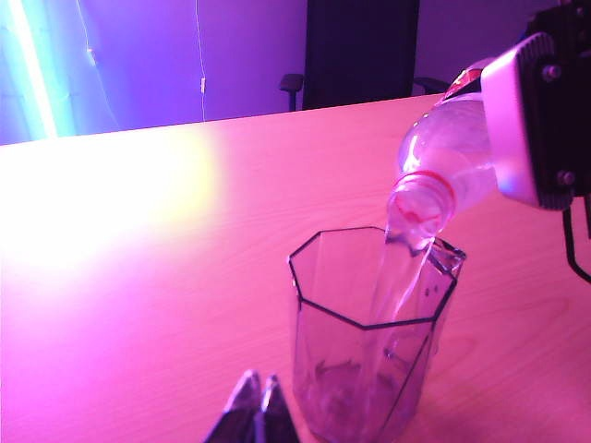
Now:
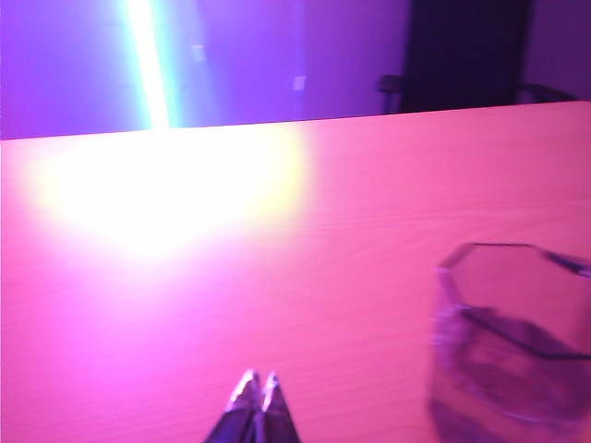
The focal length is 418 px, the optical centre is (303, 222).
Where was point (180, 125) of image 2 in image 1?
[73, 133]
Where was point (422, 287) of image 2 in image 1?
hidden
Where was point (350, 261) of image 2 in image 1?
[236, 260]
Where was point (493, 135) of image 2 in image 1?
[378, 127]
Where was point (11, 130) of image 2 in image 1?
out of view
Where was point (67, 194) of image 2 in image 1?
out of view
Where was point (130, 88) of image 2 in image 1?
[13, 97]
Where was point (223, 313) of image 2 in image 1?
[96, 330]
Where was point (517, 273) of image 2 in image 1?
[365, 255]
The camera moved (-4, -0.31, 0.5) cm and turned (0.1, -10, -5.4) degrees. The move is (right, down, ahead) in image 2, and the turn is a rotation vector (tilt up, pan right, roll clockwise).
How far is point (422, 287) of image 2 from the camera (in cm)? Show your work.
In image 1: hidden, so can't triangulate
Depth by eye ≈ 35.1 cm
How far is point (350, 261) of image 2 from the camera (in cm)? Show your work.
In image 1: (236, 260)
Lens distortion: small
Corrected for the turn = (236, 260) rotated by (-0.1, 10, 5.4) degrees = (306, 257)
Disparity in x = 306 - 350 = -44 px
Pixels from centre = 306 - 303 = 3 px
Depth = (focal length · move right - pixels from centre · move ahead) / disparity = (418 · (-4) - 3 · 0.5) / (-44) = (-1672 - 1.5) / (-44) = -1673.5 / (-44) = 38.0 cm
